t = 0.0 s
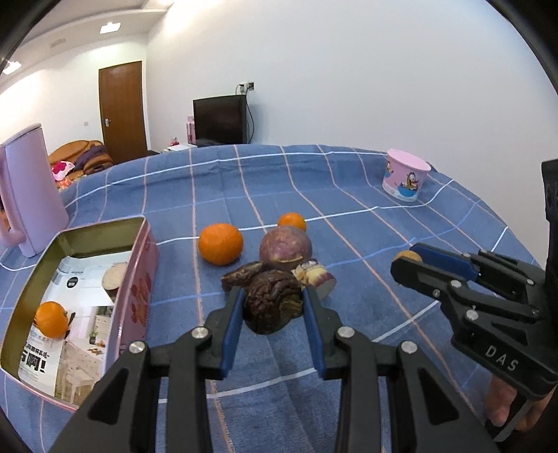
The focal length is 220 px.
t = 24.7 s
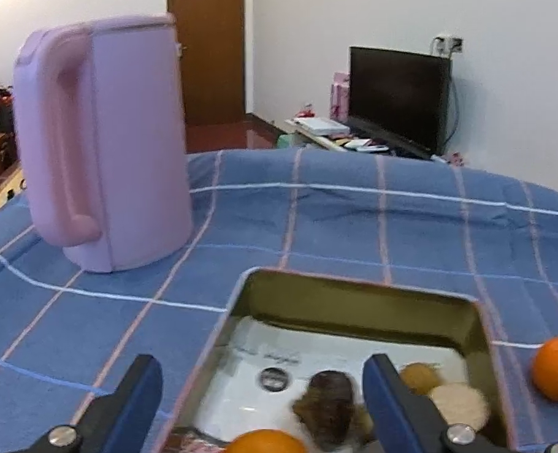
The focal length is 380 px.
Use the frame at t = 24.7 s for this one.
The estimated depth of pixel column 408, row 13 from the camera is one hundred sixty-six centimetres.
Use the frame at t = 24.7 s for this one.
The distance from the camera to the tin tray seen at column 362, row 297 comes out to twenty-two centimetres.
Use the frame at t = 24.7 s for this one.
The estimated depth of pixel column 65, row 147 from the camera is twenty-five centimetres.
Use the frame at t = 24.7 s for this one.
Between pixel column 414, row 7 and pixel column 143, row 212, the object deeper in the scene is pixel column 414, row 7.
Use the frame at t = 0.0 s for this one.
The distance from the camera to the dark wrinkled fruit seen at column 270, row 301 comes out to ten centimetres.
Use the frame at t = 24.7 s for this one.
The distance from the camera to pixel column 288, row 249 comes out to thirty-four centimetres.
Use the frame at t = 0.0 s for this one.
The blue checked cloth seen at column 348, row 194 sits thirty-six centimetres from the camera.
